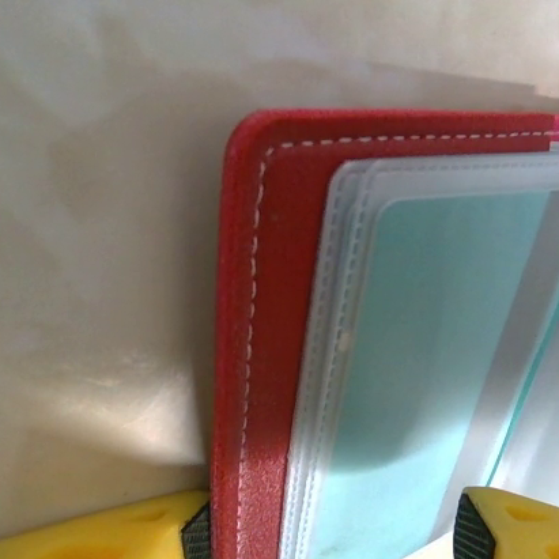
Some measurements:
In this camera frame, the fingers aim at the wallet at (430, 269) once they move up.
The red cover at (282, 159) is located 6 cm from the end effector's fingertips.
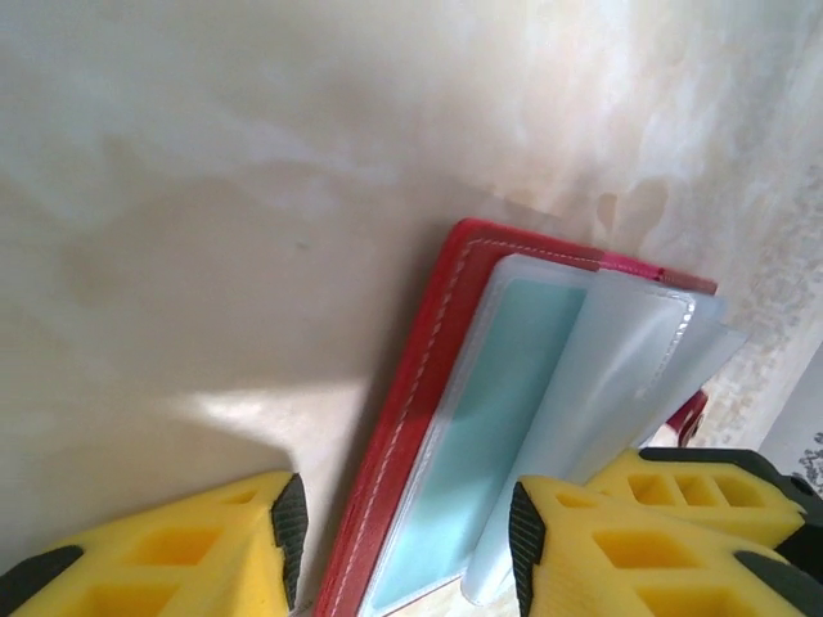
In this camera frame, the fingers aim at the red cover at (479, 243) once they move up.
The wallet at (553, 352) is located 5 cm from the end effector's fingertips.
